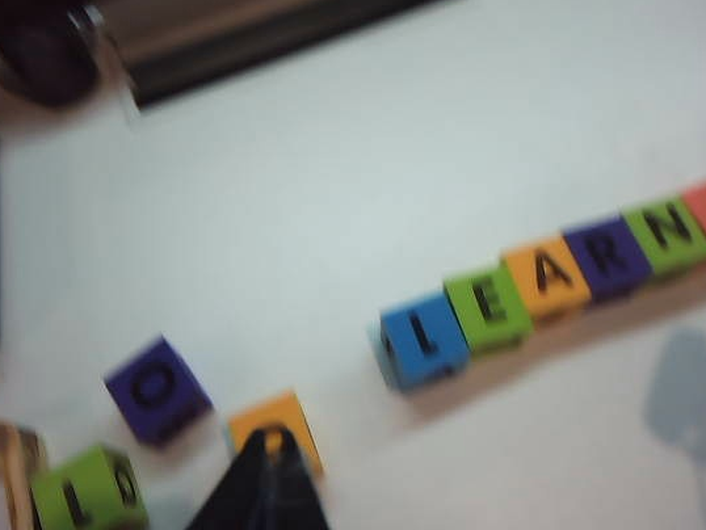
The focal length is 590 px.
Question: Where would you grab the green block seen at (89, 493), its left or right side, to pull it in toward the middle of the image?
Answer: right

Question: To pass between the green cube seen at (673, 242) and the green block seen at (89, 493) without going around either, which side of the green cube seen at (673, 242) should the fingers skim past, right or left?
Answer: left

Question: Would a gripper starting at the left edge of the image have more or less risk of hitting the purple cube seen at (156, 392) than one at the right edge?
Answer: more

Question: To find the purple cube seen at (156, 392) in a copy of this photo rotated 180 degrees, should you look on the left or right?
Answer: right

